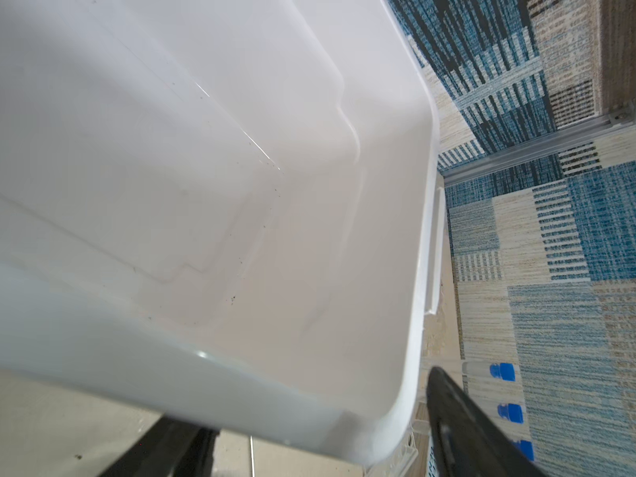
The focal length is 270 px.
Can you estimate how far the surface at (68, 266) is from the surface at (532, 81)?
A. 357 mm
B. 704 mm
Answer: B
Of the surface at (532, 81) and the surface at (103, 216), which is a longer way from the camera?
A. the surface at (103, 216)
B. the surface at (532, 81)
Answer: B
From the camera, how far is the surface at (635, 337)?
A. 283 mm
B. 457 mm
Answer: B
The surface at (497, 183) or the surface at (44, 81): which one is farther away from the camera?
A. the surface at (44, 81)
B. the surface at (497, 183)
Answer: B
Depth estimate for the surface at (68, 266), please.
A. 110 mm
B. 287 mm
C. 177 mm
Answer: C
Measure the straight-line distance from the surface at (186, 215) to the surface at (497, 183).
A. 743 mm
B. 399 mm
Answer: A
